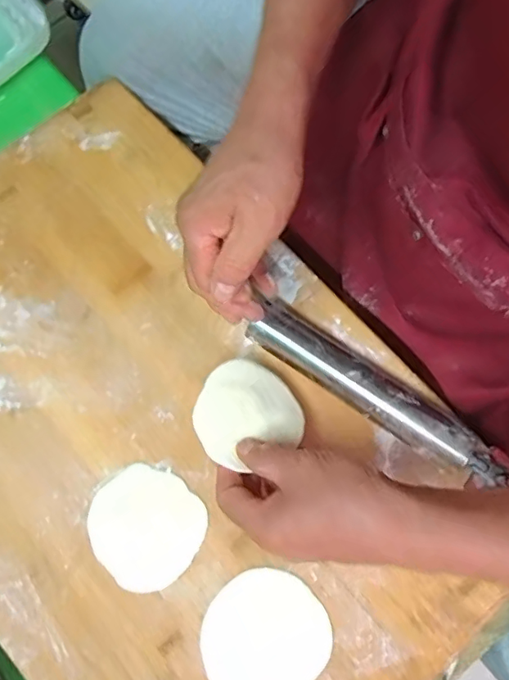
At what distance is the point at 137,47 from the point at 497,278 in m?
0.395

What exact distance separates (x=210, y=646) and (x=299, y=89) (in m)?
0.402

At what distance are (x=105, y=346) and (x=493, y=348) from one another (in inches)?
13.74

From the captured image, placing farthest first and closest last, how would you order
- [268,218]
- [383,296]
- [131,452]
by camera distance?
1. [383,296]
2. [131,452]
3. [268,218]

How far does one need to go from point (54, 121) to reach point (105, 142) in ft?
0.189

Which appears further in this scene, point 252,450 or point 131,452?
point 131,452

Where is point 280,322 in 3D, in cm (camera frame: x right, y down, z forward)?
(2.1, -1.5, 44.0)

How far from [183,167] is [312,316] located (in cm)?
18.7

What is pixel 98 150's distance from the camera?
515 millimetres

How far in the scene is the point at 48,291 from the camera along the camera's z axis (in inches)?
18.81

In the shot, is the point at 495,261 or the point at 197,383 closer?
the point at 495,261

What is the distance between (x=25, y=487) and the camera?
0.433 metres

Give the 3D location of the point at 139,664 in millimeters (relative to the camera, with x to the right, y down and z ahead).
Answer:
(-87, 245, 403)

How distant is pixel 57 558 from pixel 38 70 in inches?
19.42

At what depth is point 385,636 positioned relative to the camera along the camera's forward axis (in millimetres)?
410

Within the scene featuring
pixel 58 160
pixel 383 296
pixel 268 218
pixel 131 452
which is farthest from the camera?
pixel 383 296

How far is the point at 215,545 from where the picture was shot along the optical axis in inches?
16.74

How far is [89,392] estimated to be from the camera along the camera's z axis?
1.494 ft

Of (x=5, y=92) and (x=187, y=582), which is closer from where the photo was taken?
(x=187, y=582)

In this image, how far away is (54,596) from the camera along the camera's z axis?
0.411 m

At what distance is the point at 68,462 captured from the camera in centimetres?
44.0

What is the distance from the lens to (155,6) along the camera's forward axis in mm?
521

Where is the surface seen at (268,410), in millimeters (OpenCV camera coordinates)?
(11, 55, 414)
